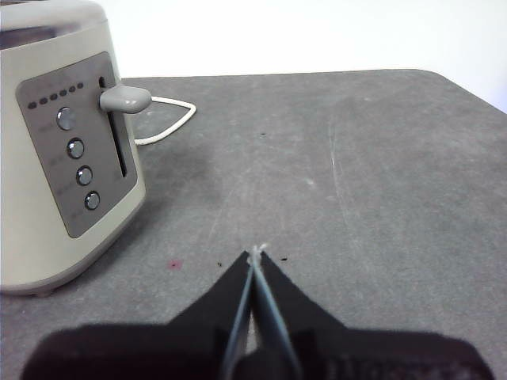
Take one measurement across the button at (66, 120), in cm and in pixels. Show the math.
Actual span ≈ 1.4 cm
Edges: (66, 107), (66, 130)
Span in pixels = 130 − 107 = 23 px
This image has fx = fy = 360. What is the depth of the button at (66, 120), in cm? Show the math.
Distance = focal length × actual span / span in pixels = 360 × 1.4 / 23 = 21.9 cm
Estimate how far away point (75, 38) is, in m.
0.219
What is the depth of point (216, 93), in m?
0.632
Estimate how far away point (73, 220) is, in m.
0.240
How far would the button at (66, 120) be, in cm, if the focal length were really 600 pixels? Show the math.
Distance = focal length × actual span / span in pixels = 600 × 1.4 / 23 = 36.5 cm
